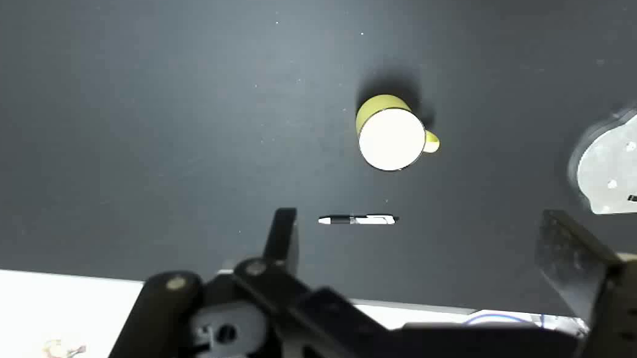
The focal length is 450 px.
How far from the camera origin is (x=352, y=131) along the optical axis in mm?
701

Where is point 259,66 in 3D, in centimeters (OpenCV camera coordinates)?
(-8.5, -16.4, 65.2)

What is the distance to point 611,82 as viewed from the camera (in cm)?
68.2

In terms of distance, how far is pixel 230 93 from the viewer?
0.670 m

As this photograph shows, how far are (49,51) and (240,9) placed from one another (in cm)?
27.3

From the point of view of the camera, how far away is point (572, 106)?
0.698 meters

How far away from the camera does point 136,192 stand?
2.437ft

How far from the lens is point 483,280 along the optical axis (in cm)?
85.7

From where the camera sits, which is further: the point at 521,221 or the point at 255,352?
the point at 521,221

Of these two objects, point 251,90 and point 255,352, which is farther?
point 251,90

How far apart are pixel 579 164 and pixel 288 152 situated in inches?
18.90

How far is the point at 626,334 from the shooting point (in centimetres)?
8.3

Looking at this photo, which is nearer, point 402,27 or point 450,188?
point 402,27

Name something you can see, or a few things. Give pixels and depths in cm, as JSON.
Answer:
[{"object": "black-and-white pen", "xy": [365, 219], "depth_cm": 77.1}]

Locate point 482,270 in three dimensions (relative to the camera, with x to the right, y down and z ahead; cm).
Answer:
(31.3, 17.5, 84.6)

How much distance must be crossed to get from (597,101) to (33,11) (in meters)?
0.834

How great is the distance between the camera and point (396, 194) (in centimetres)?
75.7

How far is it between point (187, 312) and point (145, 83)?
2.044ft
